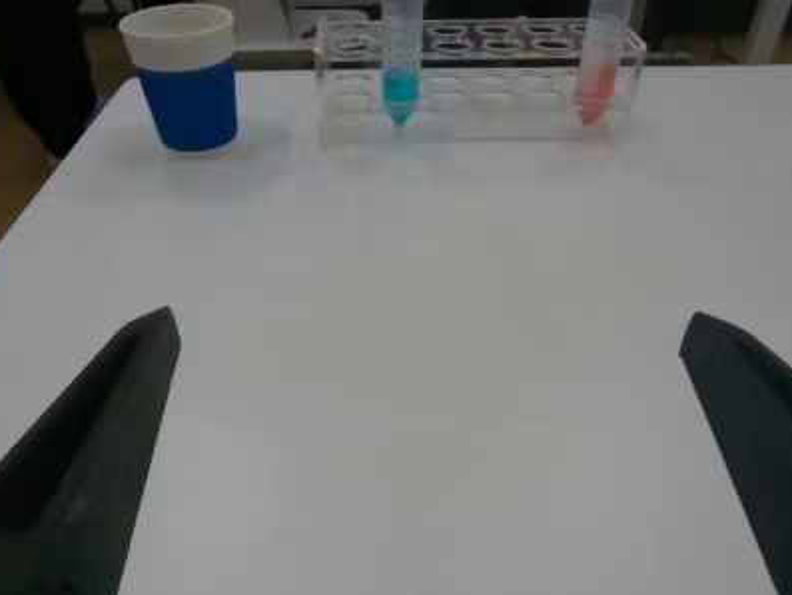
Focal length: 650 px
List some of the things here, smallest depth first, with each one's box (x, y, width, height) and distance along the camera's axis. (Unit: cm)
- blue and white paper cup: [120, 4, 117, 148]; 42.2 cm
- clear plastic tube rack: [315, 18, 331, 126]; 58.2 cm

